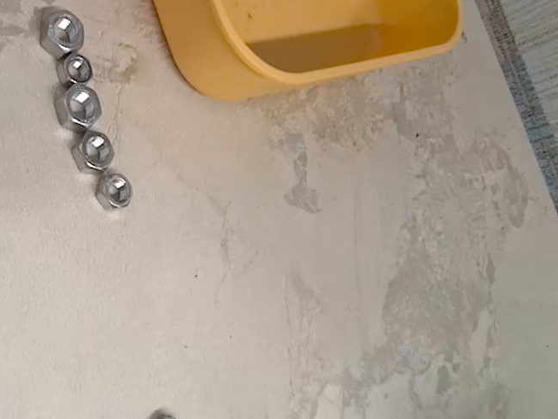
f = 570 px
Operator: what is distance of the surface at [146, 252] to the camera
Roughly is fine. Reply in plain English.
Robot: The camera is separated from the surface at [146, 252] by 332 millimeters.
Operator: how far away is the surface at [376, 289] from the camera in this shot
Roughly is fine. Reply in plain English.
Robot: Seen from the camera, the surface at [376, 289] lies at a depth of 462 millimeters.
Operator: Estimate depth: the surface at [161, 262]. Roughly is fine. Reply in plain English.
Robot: The surface at [161, 262] has a depth from the camera of 338 millimeters.
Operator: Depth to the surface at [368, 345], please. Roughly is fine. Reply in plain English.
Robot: The surface at [368, 345] lies at roughly 444 millimeters from the camera.
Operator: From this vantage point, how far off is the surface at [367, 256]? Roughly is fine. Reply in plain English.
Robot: The distance from the camera to the surface at [367, 256] is 464 millimeters.
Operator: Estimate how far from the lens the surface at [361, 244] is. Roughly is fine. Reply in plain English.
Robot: From where the picture was taken, the surface at [361, 244] is about 462 millimeters away.
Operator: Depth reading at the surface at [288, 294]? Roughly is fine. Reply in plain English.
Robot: From the lens, the surface at [288, 294] is about 403 millimeters away.
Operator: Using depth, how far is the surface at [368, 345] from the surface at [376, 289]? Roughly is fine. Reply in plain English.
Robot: The real-world distance between the surface at [368, 345] and the surface at [376, 289] is approximately 39 millimeters.
